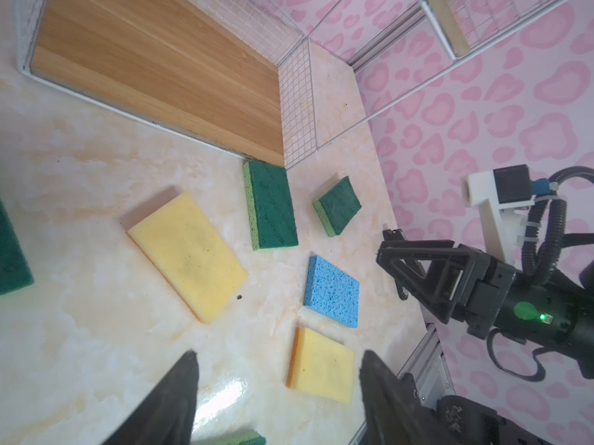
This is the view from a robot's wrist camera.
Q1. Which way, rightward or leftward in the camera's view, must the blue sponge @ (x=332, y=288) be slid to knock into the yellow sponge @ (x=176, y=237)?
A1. Leftward.

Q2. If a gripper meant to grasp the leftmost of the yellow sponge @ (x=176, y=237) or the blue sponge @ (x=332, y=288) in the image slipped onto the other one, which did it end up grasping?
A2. The blue sponge.

